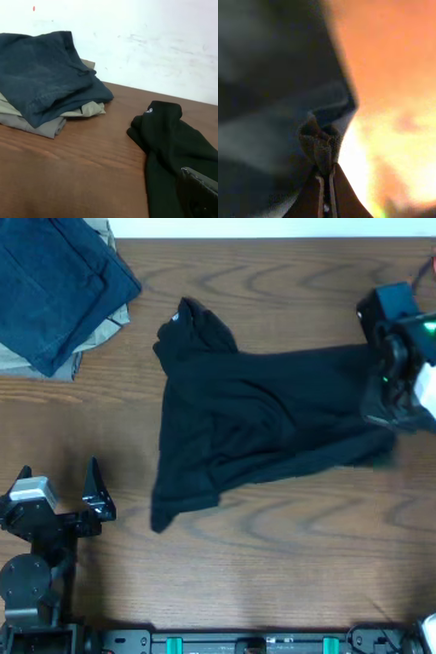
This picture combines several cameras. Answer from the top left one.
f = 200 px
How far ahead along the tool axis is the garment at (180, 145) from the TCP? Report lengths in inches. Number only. 8.1
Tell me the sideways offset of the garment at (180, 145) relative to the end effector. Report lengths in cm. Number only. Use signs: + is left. -16.5
